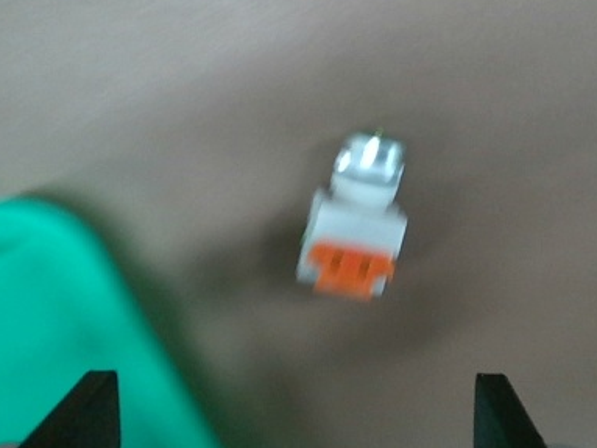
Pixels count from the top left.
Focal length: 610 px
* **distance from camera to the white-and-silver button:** 0.25 meters
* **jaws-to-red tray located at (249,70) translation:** no red tray in this image
